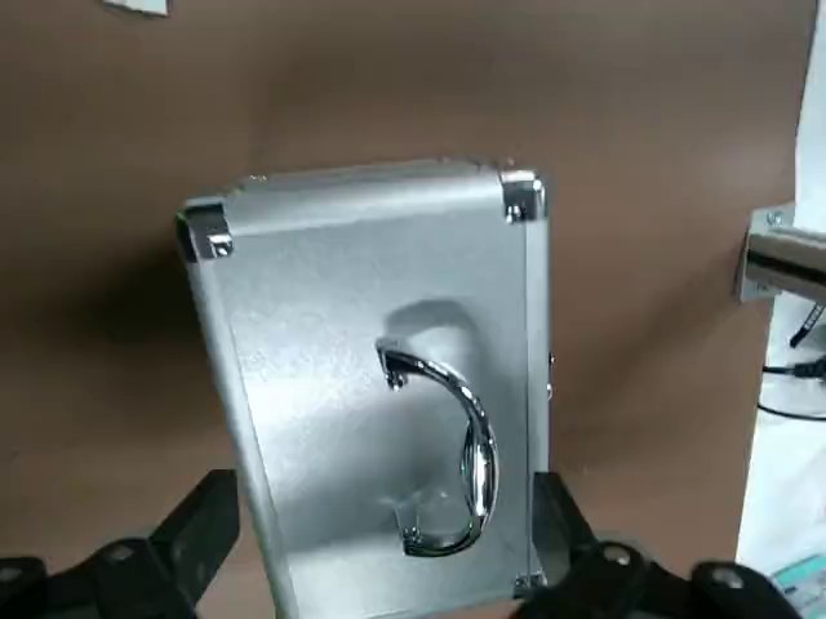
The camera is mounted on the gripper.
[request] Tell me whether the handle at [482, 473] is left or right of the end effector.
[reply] Right
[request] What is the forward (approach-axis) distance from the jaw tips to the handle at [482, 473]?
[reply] 2.8 in
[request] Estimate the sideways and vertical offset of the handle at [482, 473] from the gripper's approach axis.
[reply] 1.5 in to the right, 1.2 in down
